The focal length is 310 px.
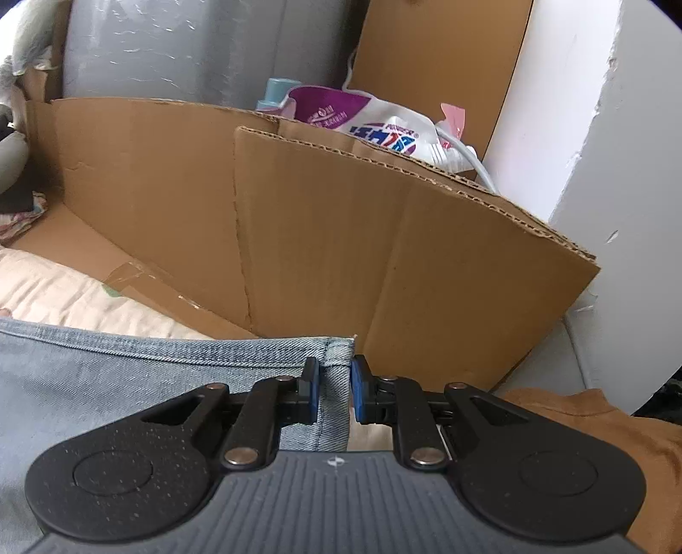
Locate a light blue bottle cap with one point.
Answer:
[275, 91]

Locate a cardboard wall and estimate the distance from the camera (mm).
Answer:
(341, 239), 212 mm

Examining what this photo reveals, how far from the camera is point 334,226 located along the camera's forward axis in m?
0.209

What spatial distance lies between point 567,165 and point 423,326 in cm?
15.5

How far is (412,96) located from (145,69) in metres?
0.388

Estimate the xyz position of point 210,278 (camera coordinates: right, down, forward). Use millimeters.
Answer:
(-132, -9, 315)

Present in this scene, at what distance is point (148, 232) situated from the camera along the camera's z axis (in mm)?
336

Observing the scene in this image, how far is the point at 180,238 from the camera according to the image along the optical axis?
31.1 centimetres

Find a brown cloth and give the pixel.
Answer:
(597,421)

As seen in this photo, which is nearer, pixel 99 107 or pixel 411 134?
pixel 411 134

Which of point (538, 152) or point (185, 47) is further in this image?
point (185, 47)

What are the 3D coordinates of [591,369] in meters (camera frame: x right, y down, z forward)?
(0.232, 0.075, 0.212)

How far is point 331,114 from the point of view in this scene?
9.92 inches

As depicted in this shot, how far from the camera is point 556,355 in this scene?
215 mm

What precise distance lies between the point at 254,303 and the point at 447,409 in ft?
0.805

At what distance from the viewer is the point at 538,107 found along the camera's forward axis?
0.738ft

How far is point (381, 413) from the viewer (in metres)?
0.092

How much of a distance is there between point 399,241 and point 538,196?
11.7 cm

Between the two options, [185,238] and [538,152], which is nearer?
[538,152]

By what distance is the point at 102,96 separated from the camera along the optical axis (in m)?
0.301
